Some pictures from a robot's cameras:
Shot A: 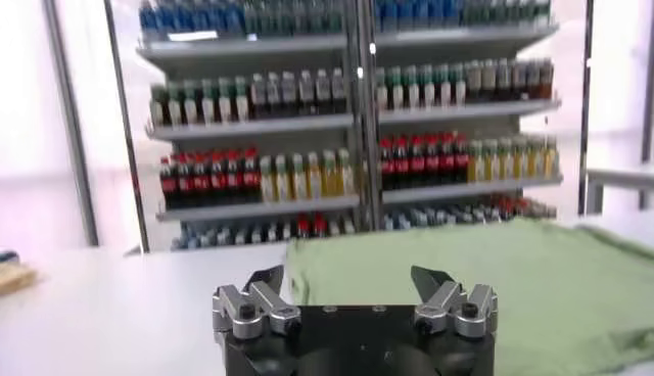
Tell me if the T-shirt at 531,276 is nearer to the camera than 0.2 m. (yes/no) no
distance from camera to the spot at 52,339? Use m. 0.35
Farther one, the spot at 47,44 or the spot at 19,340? spot at 47,44
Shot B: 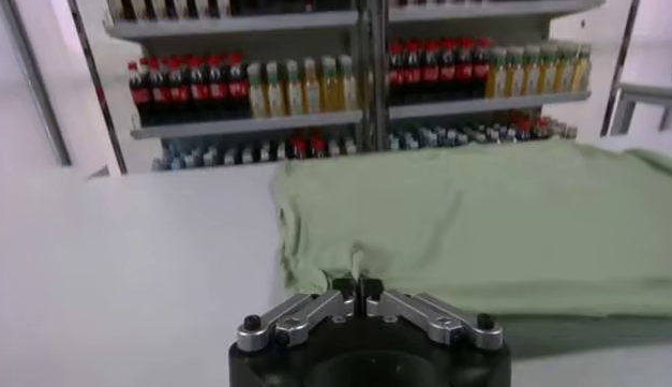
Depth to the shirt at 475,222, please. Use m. 0.40
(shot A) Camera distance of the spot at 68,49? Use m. 1.95
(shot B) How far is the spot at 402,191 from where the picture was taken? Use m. 0.49
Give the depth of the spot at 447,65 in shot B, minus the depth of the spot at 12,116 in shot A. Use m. -0.53
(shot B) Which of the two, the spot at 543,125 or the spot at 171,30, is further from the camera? spot at 543,125
